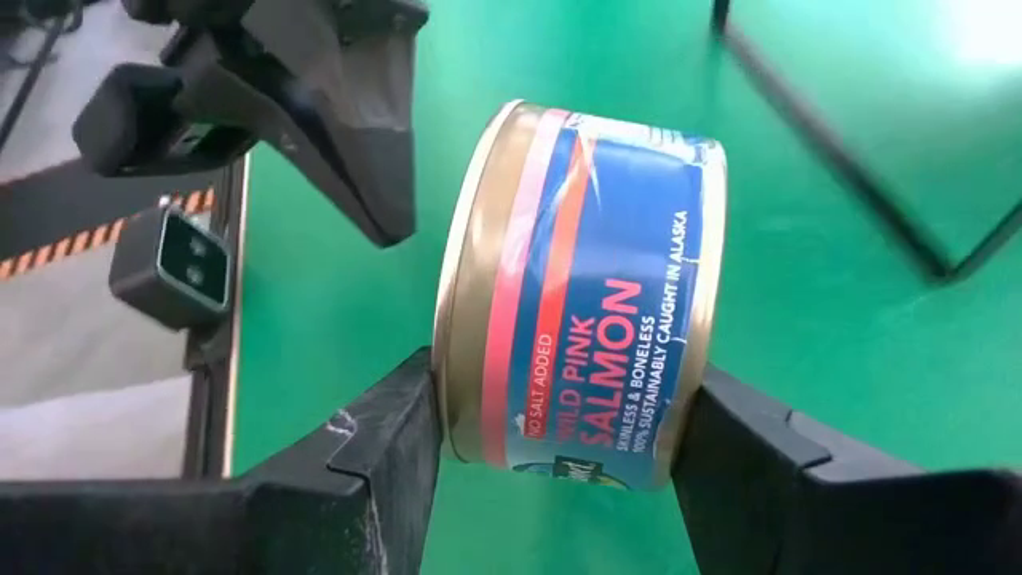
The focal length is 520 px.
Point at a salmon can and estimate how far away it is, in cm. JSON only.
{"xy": [583, 288], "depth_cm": 8.3}
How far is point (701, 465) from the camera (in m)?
0.083
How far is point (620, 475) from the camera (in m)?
0.096
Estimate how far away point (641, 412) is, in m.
0.087
